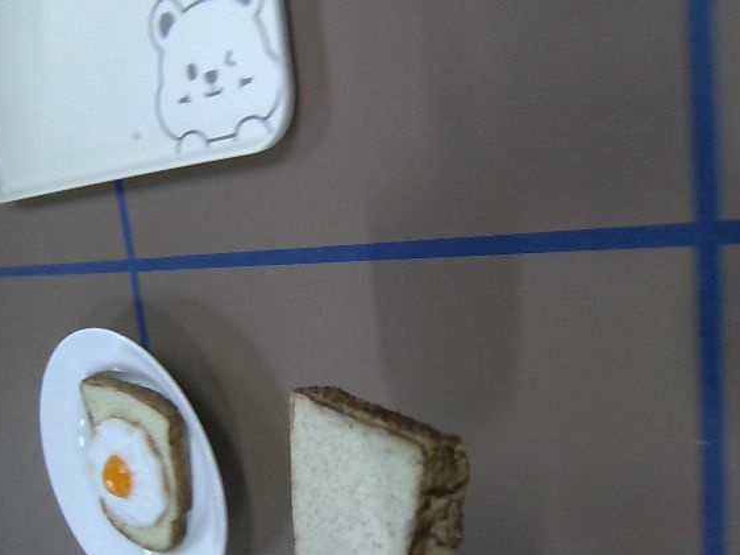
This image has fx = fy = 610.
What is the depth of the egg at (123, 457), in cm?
48.2
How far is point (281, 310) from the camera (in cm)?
39.5
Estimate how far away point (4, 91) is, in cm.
53.5
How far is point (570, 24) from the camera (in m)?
0.270
